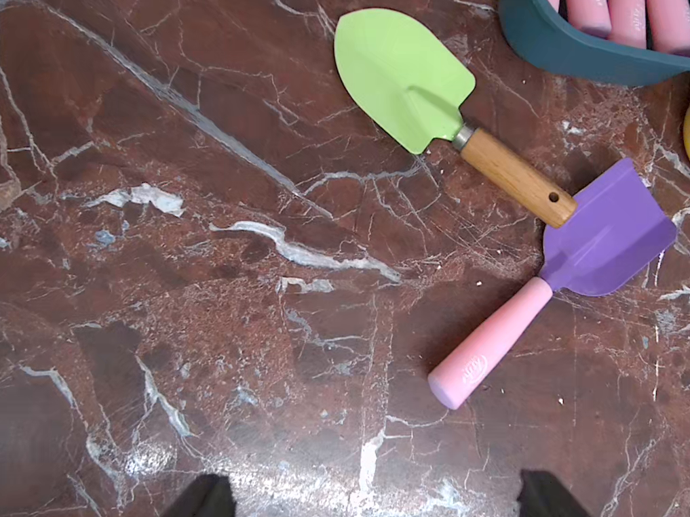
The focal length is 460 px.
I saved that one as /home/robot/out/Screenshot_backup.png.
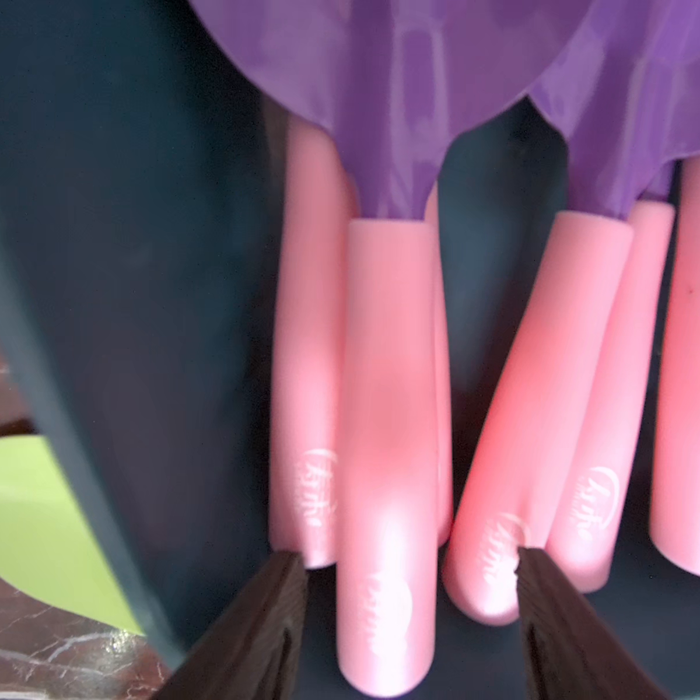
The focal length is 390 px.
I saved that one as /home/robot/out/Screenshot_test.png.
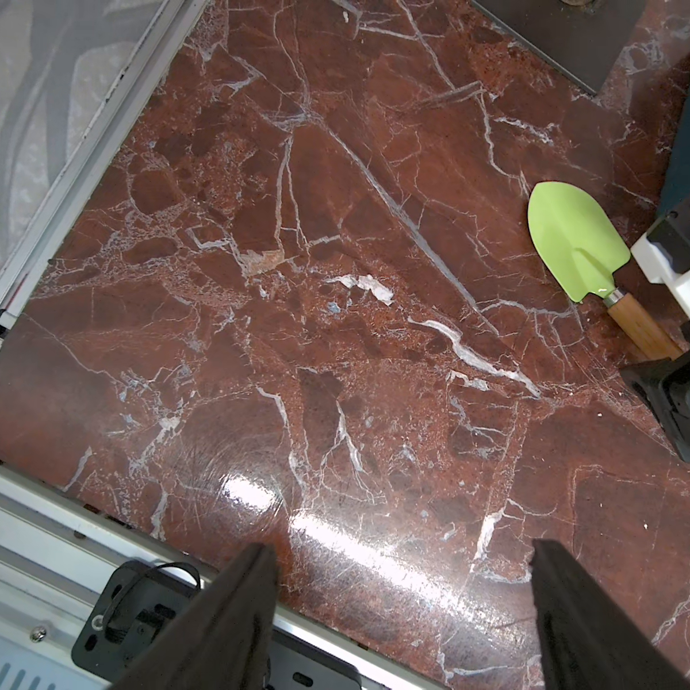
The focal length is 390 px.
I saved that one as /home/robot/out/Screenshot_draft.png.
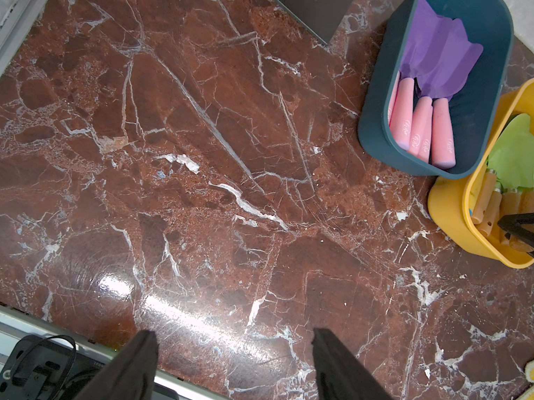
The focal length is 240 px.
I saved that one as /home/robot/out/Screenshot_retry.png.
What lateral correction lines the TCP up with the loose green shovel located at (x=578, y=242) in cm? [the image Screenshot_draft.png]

right: 15.3 cm

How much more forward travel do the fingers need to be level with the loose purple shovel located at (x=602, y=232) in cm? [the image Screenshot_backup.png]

22.8 cm

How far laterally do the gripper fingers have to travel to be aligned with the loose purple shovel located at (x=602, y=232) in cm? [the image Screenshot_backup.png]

right: 16.3 cm

